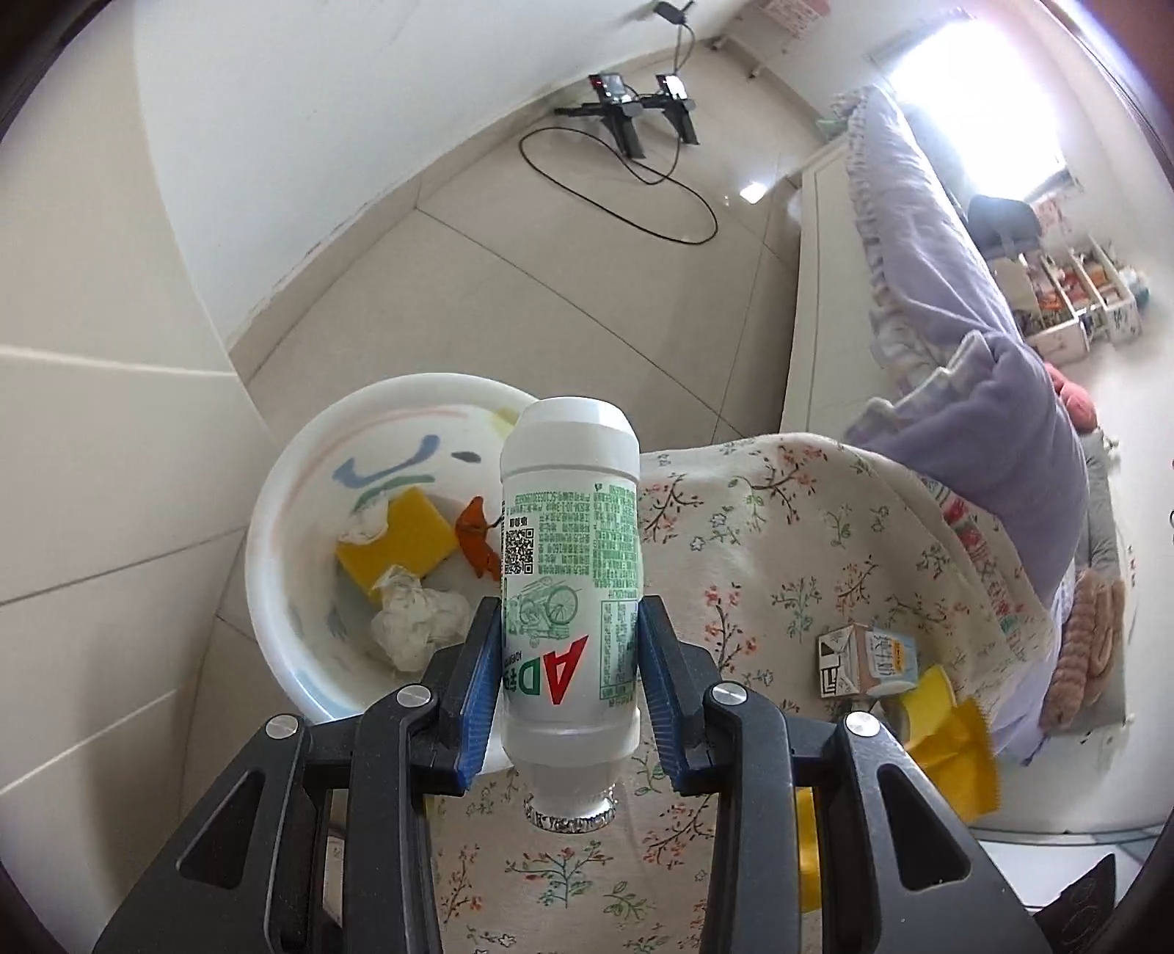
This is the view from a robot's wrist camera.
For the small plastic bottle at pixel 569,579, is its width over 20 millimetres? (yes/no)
yes
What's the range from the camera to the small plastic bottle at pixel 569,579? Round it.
10 centimetres
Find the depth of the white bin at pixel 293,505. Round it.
19 centimetres
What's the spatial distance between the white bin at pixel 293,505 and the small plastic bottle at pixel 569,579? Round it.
17 centimetres
